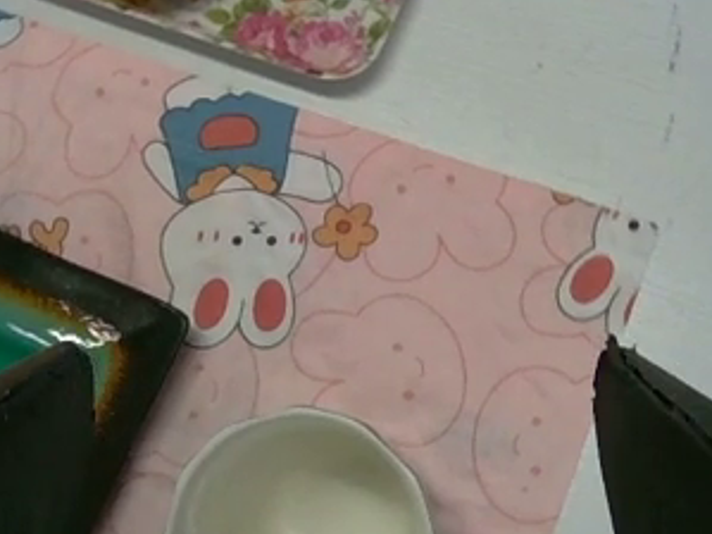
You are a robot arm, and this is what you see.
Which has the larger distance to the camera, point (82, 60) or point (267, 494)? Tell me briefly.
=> Point (82, 60) is deeper.
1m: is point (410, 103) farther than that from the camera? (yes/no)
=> No.
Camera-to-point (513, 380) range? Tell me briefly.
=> I'd say 0.392m.
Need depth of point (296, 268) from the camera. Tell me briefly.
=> Looks like 0.410m.
